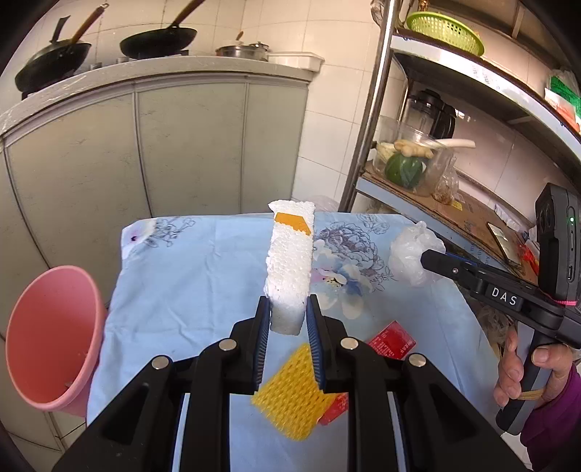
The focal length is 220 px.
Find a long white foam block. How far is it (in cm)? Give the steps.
Position in the image: (291, 261)
Opposite edges: (266, 266), (311, 269)
Apparent size = sqrt((311 - 266)^2 + (269 - 266)^2) = 45 px
True size ≈ 2.6 cm
Depth = focal length * true size / apparent size = 220 * 2.6 / 45 = 12.7 cm
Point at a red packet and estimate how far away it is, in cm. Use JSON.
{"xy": [392, 339], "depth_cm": 20.9}
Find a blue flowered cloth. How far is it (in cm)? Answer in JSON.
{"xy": [188, 275], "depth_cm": 26.3}
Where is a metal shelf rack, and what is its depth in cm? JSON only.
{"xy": [374, 120], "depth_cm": 44.2}
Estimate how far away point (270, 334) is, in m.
0.23
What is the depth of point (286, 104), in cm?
81.8
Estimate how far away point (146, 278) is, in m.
0.24
